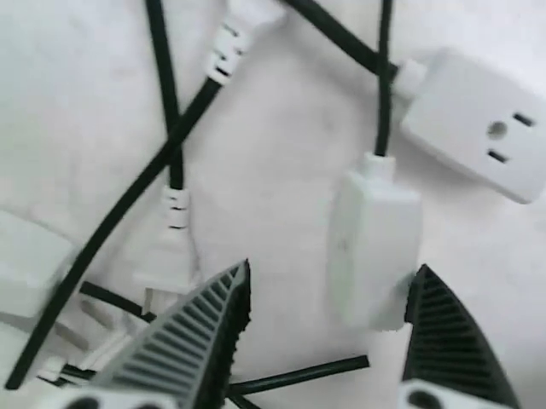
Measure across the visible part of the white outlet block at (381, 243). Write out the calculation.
Physical size ≈ 3.1 cm
Edge pixels: (328, 236), (419, 248)
Apparent size = sqrt((419 - 328)^2 + (248 - 236)^2) = 92 px
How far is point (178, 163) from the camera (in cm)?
12.3
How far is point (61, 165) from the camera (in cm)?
12.5
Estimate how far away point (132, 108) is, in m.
0.117
